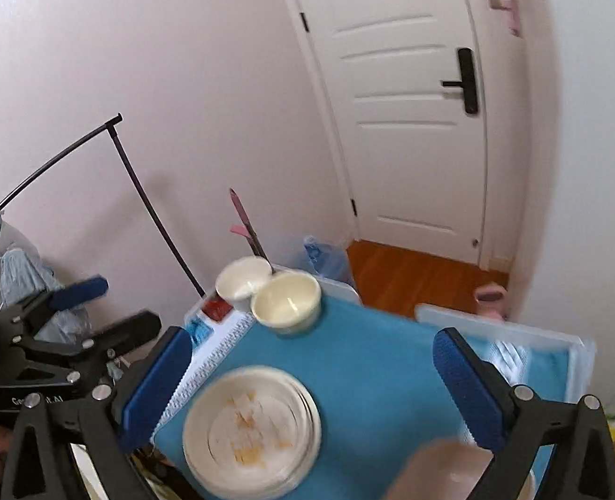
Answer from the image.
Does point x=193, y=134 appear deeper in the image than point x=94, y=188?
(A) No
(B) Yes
B
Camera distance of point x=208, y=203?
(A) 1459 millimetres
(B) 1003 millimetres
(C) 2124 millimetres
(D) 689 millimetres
B
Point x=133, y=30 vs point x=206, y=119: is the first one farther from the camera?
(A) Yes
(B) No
B
